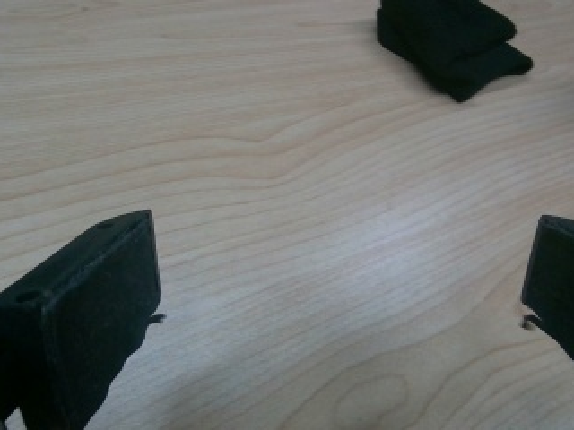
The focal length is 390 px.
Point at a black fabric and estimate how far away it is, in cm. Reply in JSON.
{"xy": [449, 34], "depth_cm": 22.8}
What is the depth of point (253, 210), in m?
0.156
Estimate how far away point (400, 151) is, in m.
0.192
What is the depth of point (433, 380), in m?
0.121
